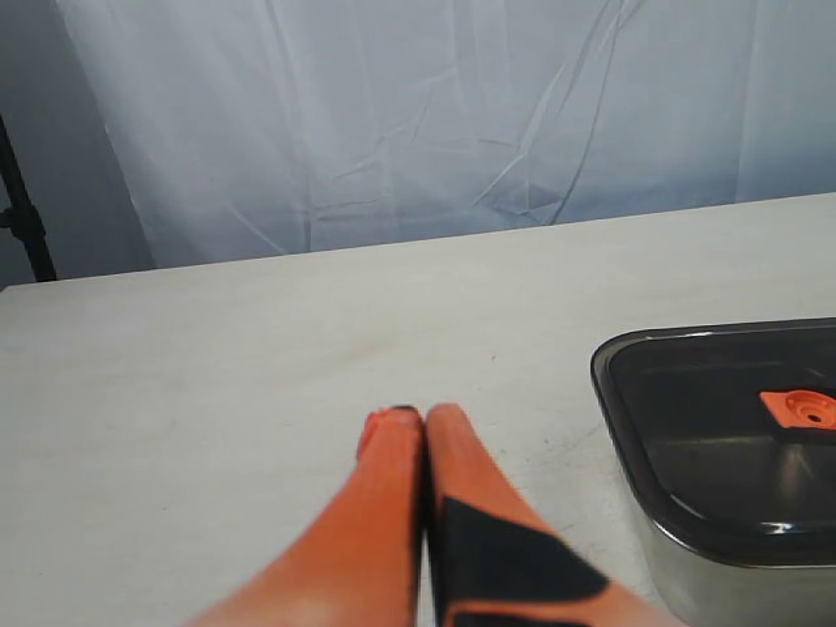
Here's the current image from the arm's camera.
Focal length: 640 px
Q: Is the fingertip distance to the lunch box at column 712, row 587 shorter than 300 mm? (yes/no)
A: Yes.
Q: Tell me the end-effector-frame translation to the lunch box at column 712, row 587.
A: Right: 118 mm / down: 135 mm / forward: 103 mm.
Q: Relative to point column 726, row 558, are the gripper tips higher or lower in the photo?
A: Higher.
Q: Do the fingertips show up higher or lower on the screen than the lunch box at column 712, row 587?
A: Higher.
